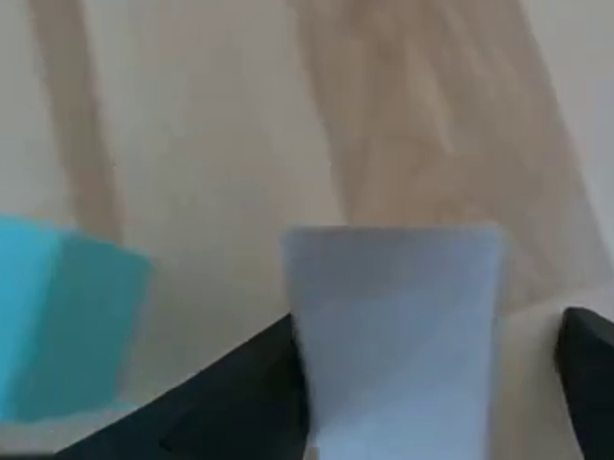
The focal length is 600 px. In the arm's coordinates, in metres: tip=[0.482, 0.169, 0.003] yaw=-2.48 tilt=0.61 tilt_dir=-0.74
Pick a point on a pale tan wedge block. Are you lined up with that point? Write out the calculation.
Pale tan wedge block: pixel (396, 364)
Where the gripper would land if lowered vertically: (447, 336)
Gap right in the picture ≈ -0.007 m
Gap up in the picture ≈ -0.006 m
Picture right, in the arm's axes = (cos(yaw), sin(yaw)) = (cos(-2.48), sin(-2.48)) = (-0.789, -0.614)
Picture up, in the arm's axes = (-sin(yaw), cos(yaw)) = (0.614, -0.789)
Move = gap right × picture right + gap up × picture up = -0.007 × (-0.789, -0.614) + (-0.006) × (0.614, -0.789) = (0.002, 0.009) m
Goal = tip + move = (0.482, 0.169) + (0.002, 0.009) = (0.484, 0.178) m
Length of the move = √(0.002² + 0.009²) = 0.009 m
Lined up (within 0.02 m)? 0.009 < 0.02, so yes
